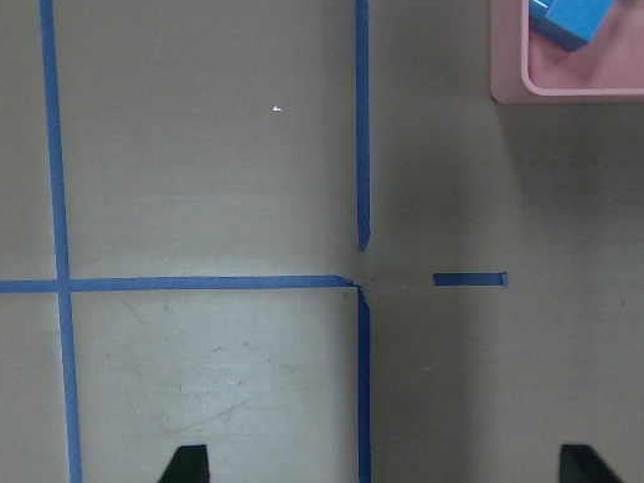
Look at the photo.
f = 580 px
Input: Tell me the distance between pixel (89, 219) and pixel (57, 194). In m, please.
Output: 0.03 m.
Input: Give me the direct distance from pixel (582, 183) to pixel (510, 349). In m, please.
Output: 0.15 m.
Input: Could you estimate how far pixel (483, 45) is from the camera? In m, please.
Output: 0.44 m.
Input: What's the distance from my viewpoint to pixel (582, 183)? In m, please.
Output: 0.45 m.
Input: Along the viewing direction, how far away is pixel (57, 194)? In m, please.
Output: 0.46 m.
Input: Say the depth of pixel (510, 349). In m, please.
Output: 0.47 m.
